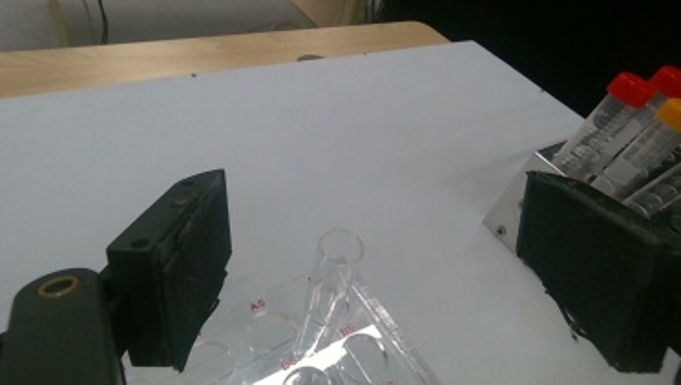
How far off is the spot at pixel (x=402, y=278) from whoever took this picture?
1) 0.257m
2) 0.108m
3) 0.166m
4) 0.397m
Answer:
1
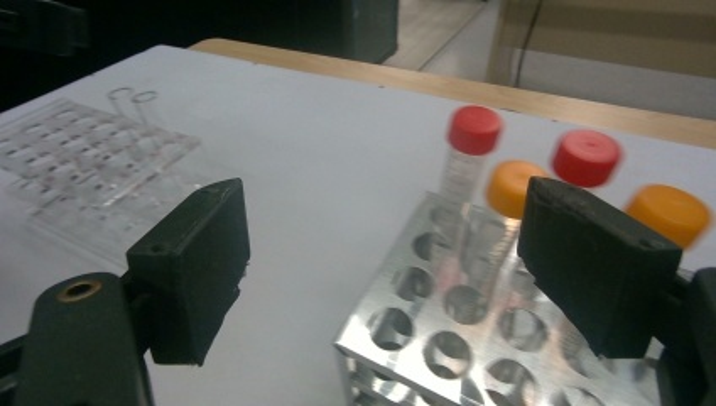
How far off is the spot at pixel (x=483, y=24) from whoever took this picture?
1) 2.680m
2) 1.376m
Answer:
1
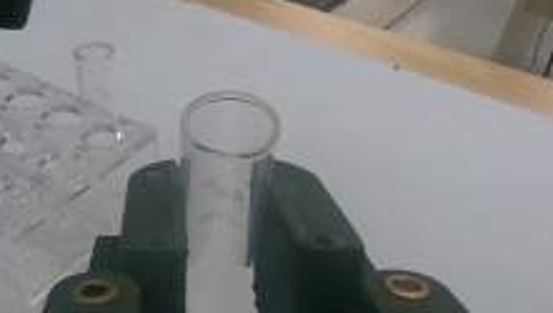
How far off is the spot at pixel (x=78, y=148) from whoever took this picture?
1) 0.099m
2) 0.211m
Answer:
2
